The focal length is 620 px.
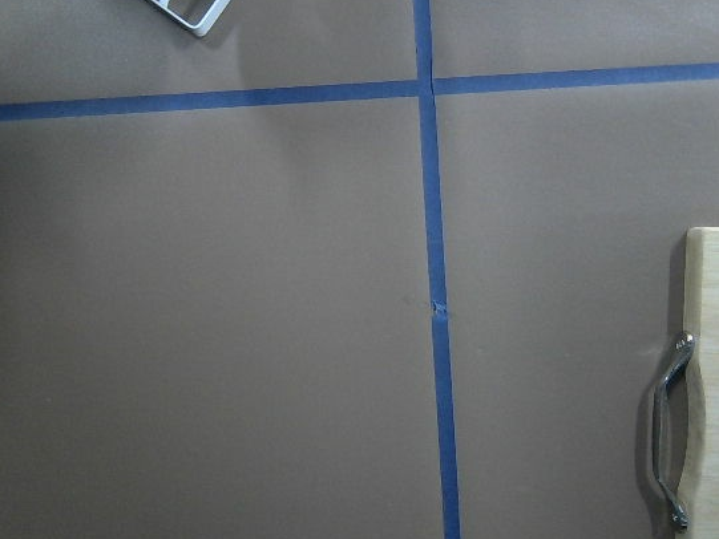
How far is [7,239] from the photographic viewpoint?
367 millimetres

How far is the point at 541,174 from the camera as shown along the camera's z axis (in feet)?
1.22

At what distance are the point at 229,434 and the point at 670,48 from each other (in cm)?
35.3

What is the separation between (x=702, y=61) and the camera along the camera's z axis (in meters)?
0.37

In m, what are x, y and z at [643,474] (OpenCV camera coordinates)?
(0.172, 0.124, 0.377)

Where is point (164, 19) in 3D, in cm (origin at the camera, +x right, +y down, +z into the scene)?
(-11.7, -15.0, 36.6)

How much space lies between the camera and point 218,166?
0.37 metres

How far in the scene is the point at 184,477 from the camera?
372mm

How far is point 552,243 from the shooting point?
373 mm

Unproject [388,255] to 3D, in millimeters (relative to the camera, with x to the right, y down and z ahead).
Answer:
(18, -8, 371)

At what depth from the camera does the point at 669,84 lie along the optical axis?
37.2 cm

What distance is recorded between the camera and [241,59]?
0.37 m

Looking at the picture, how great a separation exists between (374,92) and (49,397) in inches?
10.53

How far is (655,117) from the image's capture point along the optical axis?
0.37 metres

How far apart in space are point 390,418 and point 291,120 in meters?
0.19

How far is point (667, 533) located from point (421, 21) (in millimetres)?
342

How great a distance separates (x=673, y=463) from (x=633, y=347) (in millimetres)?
74

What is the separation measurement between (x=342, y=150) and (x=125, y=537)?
0.27 metres
